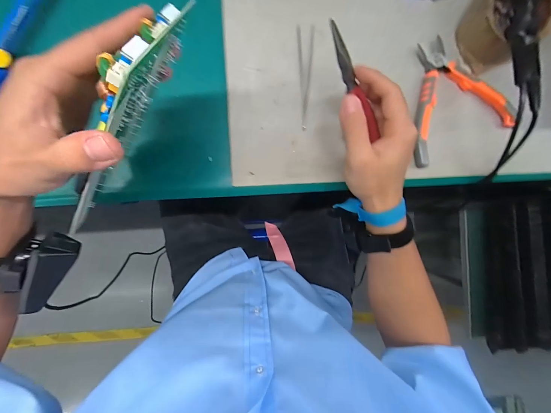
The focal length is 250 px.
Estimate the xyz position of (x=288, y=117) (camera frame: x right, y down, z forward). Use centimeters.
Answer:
(1.7, -11.1, 31.8)

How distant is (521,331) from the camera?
1.857 feet

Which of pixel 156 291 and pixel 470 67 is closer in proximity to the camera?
pixel 470 67

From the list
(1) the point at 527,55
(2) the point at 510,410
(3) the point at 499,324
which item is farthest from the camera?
(2) the point at 510,410

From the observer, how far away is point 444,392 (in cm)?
25.3

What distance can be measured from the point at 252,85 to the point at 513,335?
2.500 ft

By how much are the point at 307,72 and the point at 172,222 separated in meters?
0.39

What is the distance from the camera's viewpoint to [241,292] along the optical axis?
39.0 cm

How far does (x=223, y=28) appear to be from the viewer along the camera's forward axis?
30.7 cm

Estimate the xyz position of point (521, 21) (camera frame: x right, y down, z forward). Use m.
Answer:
(0.252, -0.189, 0.261)

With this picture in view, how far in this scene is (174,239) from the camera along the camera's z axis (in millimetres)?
529

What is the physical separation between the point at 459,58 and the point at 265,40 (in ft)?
0.80

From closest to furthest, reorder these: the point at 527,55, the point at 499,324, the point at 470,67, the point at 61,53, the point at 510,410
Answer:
the point at 61,53
the point at 527,55
the point at 470,67
the point at 499,324
the point at 510,410

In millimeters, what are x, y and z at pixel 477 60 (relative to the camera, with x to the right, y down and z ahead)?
(250, -181, 316)

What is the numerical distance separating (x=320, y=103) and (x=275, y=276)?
0.27 metres

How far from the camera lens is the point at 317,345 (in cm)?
31.6

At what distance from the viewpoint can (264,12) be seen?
0.31m

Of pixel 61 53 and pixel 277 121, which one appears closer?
pixel 61 53

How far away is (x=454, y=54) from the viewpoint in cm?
31.6

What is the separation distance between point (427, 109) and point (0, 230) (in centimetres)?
43.3

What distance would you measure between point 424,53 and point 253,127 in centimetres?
22.7

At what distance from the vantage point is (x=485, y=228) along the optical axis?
24.12 inches

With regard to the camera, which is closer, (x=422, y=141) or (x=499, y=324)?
(x=422, y=141)
